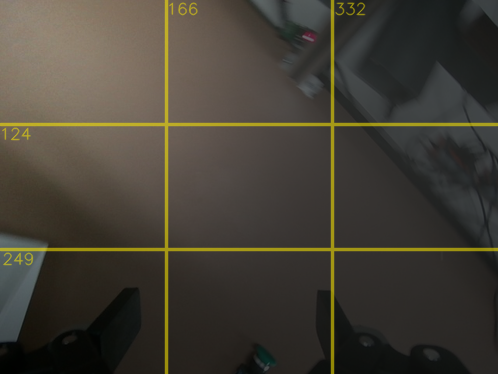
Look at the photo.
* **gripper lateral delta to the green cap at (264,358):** right by 1.4 inches
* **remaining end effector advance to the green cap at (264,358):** 10.5 inches
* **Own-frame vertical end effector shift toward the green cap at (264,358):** down
